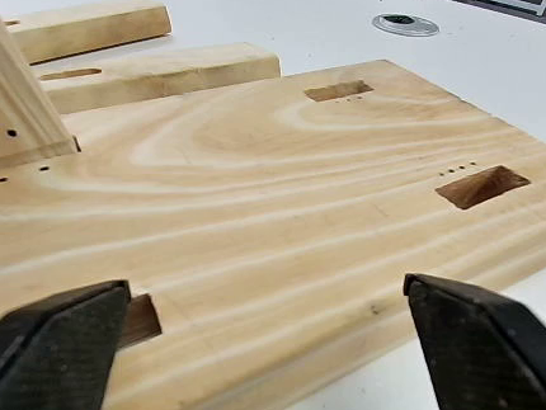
Which object lies further away from the lens, pixel column 205, row 65 or pixel column 484, row 163?
Answer:
Pixel column 205, row 65.
What distance is pixel column 163, row 76 from the camera at? Answer in mm.
Answer:
218 mm.
Work out how far pixel column 267, row 361 is from the camera's viewpoint. Answer in mm.
Answer:
98 mm.
Along the viewing direction, how far away is pixel column 404, row 155? Answer in mm.
Answer:
170 mm.
What is the distance between the camera and pixel column 292, row 155? Answer in mm.
Answer:
167 mm.
Distance of pixel column 342, row 133 from the lens? Answer in mm.
Answer:
183 mm.
